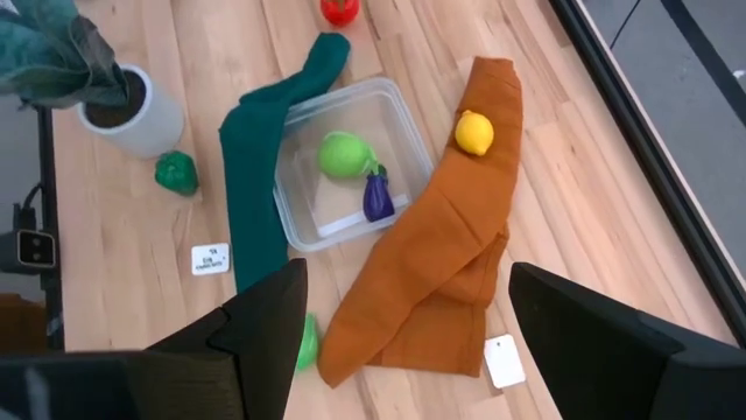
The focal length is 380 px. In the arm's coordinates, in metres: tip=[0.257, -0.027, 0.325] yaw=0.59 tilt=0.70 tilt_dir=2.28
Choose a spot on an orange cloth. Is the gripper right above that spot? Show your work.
Orange cloth: pixel (408, 322)
Spot straight below the gripper: (409, 327)
Error right in the image ≈ -0.002 m
Error up in the image ≈ 0.005 m
Image right, in the arm's axes = (cos(yaw), sin(yaw)) = (cos(0.59), sin(0.59)) = (0.831, 0.556)
Image up, in the arm's axes = (-sin(yaw), cos(yaw)) = (-0.556, 0.831)
Move = error right × image right + error up × image up = -0.002 × (0.831, 0.556) + 0.005 × (-0.556, 0.831) = (-0.004, 0.003) m
Target = tip + move = (0.257, -0.027) + (-0.004, 0.003) = (0.253, -0.024) m
Distance to move = √((-0.004)² + 0.003²) = 0.005 m
Lined up (within 0.02 m)? 0.005 < 0.02, so yes
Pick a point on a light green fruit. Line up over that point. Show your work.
Light green fruit: pixel (347, 161)
Spot straight below the gripper: (409, 327)
Error right in the image ≈ -0.066 m
Error up in the image ≈ 0.182 m
Image right, in the arm's axes = (cos(yaw), sin(yaw)) = (cos(0.59), sin(0.59)) = (0.831, 0.556)
Image up, in the arm's axes = (-sin(yaw), cos(yaw)) = (-0.556, 0.831)
Move = error right × image right + error up × image up = -0.066 × (0.831, 0.556) + 0.182 × (-0.556, 0.831) = (-0.156, 0.115) m
Target = tip + move = (0.257, -0.027) + (-0.156, 0.115) = (0.101, 0.088) m
Distance to move = √((-0.156)² + 0.115²) = 0.194 m
Lined up before moving (within 0.02 m)? 0.194 ≥ 0.02, so no
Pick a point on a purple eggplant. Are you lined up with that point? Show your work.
Purple eggplant: pixel (377, 198)
Spot straight below the gripper: (409, 327)
Error right in the image ≈ -0.033 m
Error up in the image ≈ 0.140 m
Image right, in the arm's axes = (cos(yaw), sin(yaw)) = (cos(0.59), sin(0.59)) = (0.831, 0.556)
Image up, in the arm's axes = (-sin(yaw), cos(yaw)) = (-0.556, 0.831)
Move = error right × image right + error up × image up = -0.033 × (0.831, 0.556) + 0.140 × (-0.556, 0.831) = (-0.105, 0.098) m
Target = tip + move = (0.257, -0.027) + (-0.105, 0.098) = (0.152, 0.071) m
Distance to move = √((-0.105)² + 0.098²) = 0.144 m
Lined up (within 0.02 m)? 0.144 ≥ 0.02, so no
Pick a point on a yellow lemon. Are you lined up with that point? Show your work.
Yellow lemon: pixel (474, 133)
Spot straight below the gripper: (409, 327)
Error right in the image ≈ 0.083 m
Error up in the image ≈ 0.216 m
Image right, in the arm's axes = (cos(yaw), sin(yaw)) = (cos(0.59), sin(0.59)) = (0.831, 0.556)
Image up, in the arm's axes = (-sin(yaw), cos(yaw)) = (-0.556, 0.831)
Move = error right × image right + error up × image up = 0.083 × (0.831, 0.556) + 0.216 × (-0.556, 0.831) = (-0.051, 0.226) m
Target = tip + move = (0.257, -0.027) + (-0.051, 0.226) = (0.206, 0.199) m
Distance to move = √((-0.051)² + 0.226²) = 0.232 m
Lined up (within 0.02 m)? 0.232 ≥ 0.02, so no
